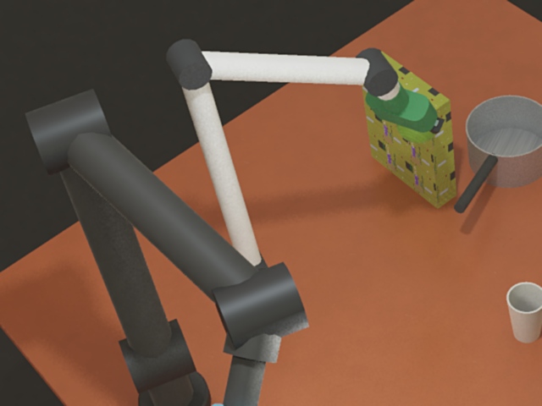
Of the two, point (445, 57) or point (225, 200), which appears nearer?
point (225, 200)

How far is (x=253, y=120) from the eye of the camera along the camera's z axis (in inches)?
112.06

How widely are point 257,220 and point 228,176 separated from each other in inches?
18.66

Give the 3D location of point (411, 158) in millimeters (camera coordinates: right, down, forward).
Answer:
(277, -88, 2572)

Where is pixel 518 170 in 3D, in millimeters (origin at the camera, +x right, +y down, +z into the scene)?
(489, -64, 2569)

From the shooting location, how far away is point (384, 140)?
262.9 centimetres

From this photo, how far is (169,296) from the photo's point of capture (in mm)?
2563

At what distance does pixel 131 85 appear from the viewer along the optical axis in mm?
4224

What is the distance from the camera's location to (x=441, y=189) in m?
2.571

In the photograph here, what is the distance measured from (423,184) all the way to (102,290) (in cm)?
67.4

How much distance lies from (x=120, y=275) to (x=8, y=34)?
2577 millimetres

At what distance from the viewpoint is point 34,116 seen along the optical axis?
193.0 cm

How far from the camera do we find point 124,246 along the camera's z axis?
2073 mm

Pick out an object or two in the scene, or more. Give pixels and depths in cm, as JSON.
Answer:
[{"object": "cup", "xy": [525, 310], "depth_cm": 237.2}]

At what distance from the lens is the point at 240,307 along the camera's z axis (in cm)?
178.0

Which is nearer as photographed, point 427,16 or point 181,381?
point 181,381

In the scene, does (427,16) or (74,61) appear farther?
(74,61)

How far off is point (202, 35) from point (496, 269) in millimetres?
2075
